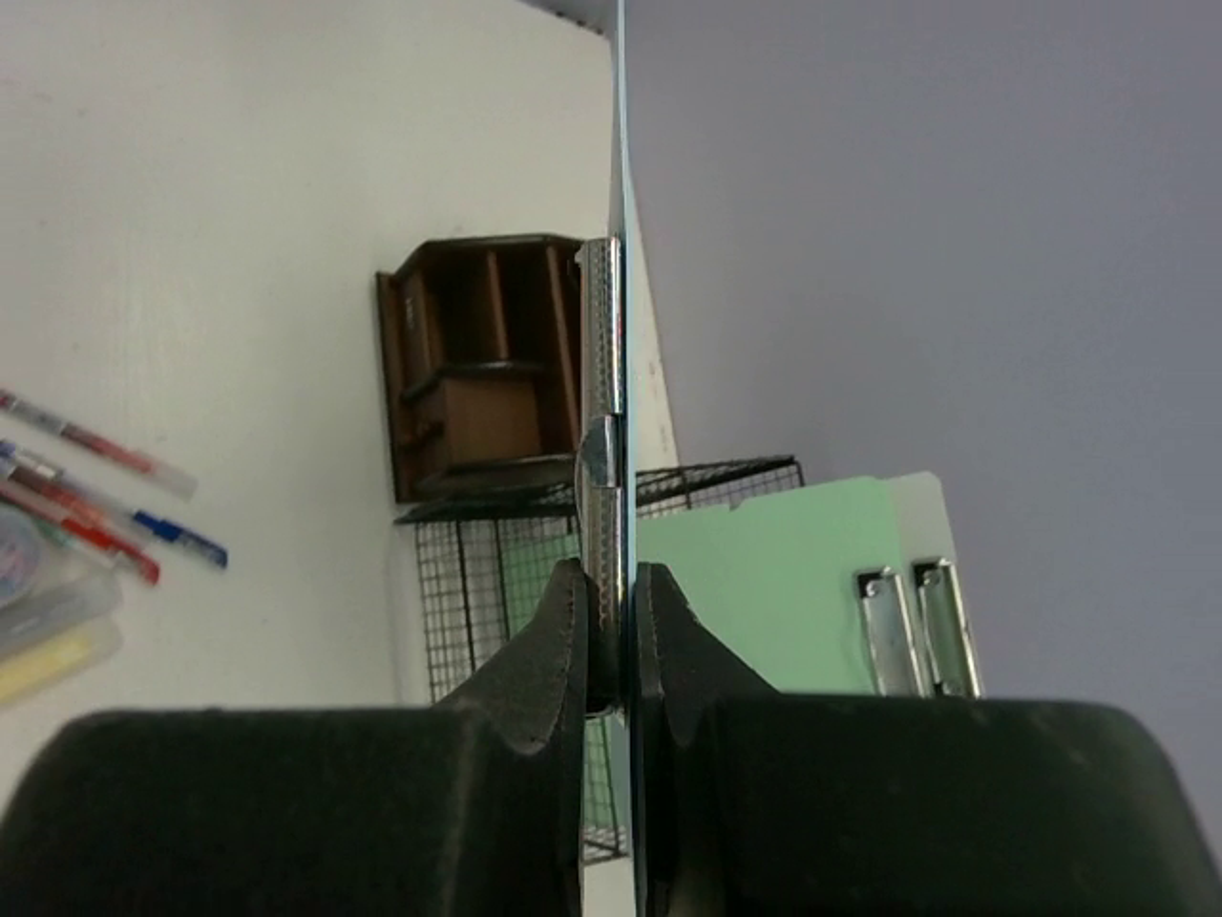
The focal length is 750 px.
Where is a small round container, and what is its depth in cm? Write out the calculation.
Pixel: (20, 535)
Edges: (21, 514), (21, 597)
Size in pixels = 597 − 514 = 83 px
Real size ≈ 4.6 cm
Depth = focal length × real size / size in pixels = 750 × 4.6 / 83 = 41.6 cm
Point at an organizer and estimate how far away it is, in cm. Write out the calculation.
Pixel: (478, 314)
Edges: (476, 240), (491, 484)
Size in pixels = √((491 − 476)² + (484 − 240)²) = 244 px
Real size ≈ 19.1 cm
Depth = focal length × real size / size in pixels = 750 × 19.1 / 244 = 58.7 cm
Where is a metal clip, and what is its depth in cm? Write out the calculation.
Pixel: (902, 677)
Edges: (868, 639), (914, 629)
Size in pixels = √((914 − 868)² + (639 − 629)²) = 47 px
Real size ≈ 2.9 cm
Depth = focal length × real size / size in pixels = 750 × 2.9 / 47 = 46.3 cm
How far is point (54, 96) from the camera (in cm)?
51.7
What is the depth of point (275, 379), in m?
0.569
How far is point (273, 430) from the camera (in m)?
0.559
